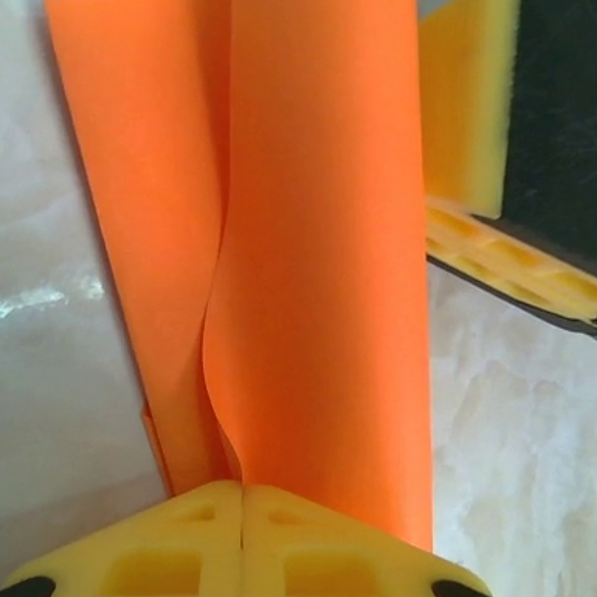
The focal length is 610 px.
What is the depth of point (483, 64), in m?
0.078
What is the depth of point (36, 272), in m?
0.081
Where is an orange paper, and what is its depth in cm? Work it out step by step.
Location: (273, 231)
Edges: (105, 239), (423, 227)
Span in the image = √((423 - 105)² + (239 - 227)²) = 318 px
Real span ≈ 4.5 cm
Distance = focal length · real span / span in the image = 610 · 4.5 / 318 = 8.6 cm
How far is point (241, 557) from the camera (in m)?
0.069
